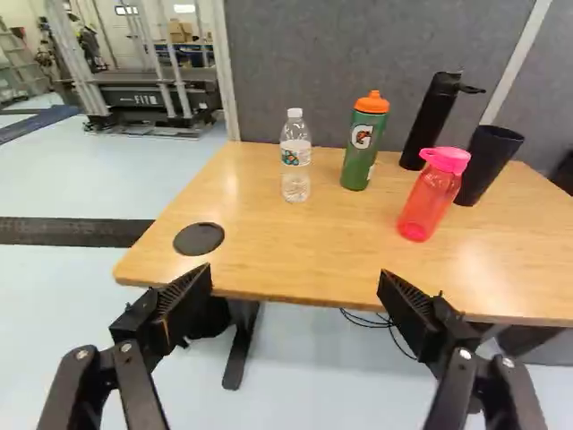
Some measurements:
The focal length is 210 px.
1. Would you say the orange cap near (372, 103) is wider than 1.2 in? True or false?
True.
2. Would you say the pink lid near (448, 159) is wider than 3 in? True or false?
False.
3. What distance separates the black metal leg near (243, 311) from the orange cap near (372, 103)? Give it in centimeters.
About 79.6 cm.
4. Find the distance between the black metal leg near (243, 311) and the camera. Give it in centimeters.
It's 83.2 cm away.
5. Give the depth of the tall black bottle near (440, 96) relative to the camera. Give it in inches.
Roughly 20.4 in.
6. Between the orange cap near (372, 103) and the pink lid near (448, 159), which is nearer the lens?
Closer: the pink lid
